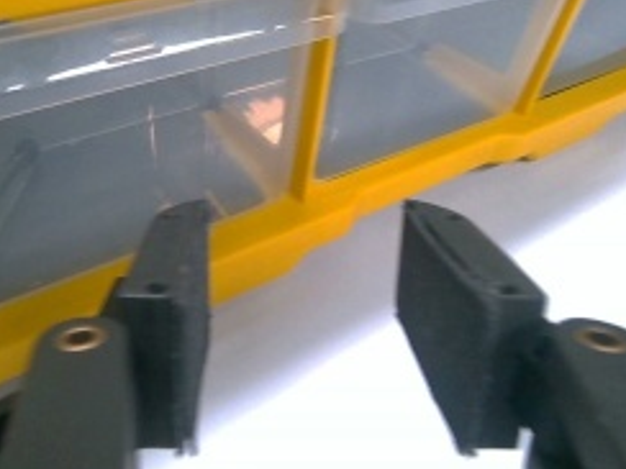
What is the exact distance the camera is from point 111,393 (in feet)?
0.20

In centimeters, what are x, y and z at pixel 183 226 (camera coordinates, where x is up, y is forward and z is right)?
(0.1, 9.4, -2.2)

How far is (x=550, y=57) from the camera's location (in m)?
0.24

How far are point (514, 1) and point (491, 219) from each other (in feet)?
0.28

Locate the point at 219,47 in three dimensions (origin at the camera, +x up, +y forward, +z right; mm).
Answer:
(42, 122, -21)

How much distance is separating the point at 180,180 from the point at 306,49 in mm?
51

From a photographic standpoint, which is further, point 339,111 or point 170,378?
point 339,111

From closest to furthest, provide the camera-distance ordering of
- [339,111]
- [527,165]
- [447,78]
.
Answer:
[339,111]
[447,78]
[527,165]

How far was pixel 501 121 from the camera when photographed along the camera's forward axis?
25.1 cm

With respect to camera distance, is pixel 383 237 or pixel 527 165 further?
pixel 527 165

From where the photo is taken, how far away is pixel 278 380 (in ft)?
0.58

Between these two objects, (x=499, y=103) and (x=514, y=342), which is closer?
(x=514, y=342)

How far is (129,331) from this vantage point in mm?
73

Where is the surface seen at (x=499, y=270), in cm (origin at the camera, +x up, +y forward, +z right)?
(-0.5, 8.3, 2.6)

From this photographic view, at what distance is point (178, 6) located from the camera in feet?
0.38

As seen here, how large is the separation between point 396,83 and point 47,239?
12.5 centimetres

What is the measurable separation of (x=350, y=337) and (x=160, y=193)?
0.08 metres

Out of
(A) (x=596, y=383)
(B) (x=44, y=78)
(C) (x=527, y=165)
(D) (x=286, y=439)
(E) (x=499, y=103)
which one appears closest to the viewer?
(A) (x=596, y=383)

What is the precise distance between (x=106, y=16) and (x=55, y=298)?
82mm

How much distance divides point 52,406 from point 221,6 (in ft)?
0.31

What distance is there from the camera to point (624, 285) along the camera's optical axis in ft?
0.75

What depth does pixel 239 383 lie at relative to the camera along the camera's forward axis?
17.3cm

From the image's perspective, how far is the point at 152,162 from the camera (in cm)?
14.6
